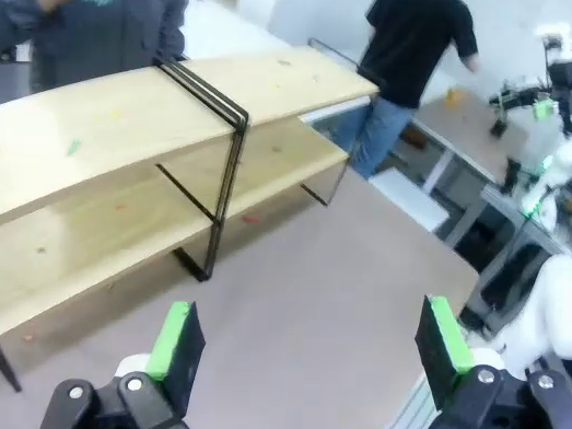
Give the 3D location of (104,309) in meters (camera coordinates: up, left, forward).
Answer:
(-0.164, 0.314, 0.624)

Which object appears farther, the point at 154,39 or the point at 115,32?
the point at 154,39

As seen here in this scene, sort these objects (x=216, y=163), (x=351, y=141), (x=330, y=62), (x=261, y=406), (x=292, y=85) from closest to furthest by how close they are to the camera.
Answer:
1. (x=261, y=406)
2. (x=292, y=85)
3. (x=216, y=163)
4. (x=330, y=62)
5. (x=351, y=141)

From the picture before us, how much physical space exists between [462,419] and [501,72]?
3.480 m

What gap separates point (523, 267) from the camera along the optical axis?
198.4 centimetres

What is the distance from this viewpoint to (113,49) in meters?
0.815

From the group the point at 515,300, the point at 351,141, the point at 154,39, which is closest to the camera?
the point at 154,39

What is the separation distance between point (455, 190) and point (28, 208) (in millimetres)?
3380

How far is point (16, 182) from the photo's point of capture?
334mm

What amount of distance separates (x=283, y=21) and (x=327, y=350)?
1.876 metres

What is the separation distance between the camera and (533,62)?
2612mm

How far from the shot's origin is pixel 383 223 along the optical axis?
101.9 centimetres

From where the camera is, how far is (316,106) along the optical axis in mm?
633

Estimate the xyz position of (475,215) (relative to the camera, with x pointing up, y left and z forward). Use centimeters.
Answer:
(-0.7, -97.8, 189.7)

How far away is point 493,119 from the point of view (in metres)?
2.272

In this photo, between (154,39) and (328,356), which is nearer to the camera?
(328,356)

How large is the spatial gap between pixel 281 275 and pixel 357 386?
0.270m

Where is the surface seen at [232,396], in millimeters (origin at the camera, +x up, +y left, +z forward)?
(-294, 89, 592)

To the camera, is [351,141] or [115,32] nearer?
[115,32]

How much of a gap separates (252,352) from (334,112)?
90.9 centimetres

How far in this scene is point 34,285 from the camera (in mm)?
447

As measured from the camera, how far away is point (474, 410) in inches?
3.27

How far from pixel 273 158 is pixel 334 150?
165 mm
